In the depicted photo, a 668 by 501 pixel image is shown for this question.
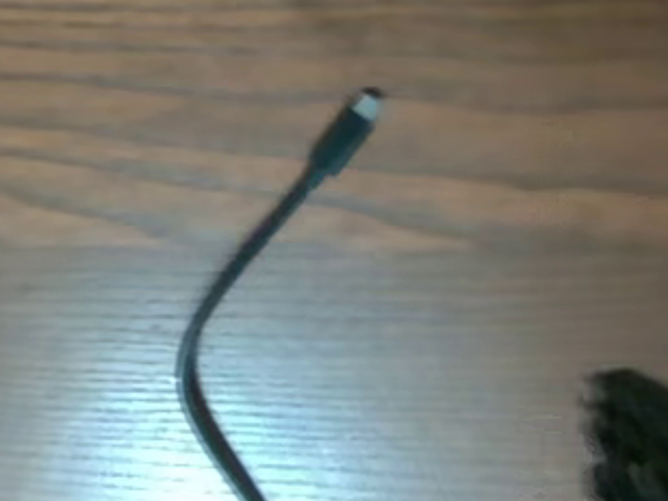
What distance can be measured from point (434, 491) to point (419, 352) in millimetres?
51

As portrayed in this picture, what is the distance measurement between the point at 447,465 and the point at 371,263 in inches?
3.02

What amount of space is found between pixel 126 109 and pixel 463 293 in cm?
13.4

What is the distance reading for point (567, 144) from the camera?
245 millimetres

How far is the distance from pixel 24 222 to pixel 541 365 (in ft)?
0.624

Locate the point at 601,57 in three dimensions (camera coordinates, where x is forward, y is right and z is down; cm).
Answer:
(24.1, 8.7, -6.4)

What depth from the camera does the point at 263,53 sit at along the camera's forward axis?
0.239 metres

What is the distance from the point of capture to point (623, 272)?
0.828ft

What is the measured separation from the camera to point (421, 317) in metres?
0.254

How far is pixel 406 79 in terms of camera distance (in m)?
0.241

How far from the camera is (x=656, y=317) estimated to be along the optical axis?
10.03 inches

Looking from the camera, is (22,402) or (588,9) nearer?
(588,9)

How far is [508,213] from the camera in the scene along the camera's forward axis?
24.9 cm

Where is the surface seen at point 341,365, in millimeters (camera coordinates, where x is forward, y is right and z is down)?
(257, 2, 40)

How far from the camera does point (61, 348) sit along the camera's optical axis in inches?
10.06

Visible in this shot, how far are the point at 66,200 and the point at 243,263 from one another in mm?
69

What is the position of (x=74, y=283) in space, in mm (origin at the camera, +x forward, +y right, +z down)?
(251, -96, 12)

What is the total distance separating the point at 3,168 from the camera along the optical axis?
0.244m

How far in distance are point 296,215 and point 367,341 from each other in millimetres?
51
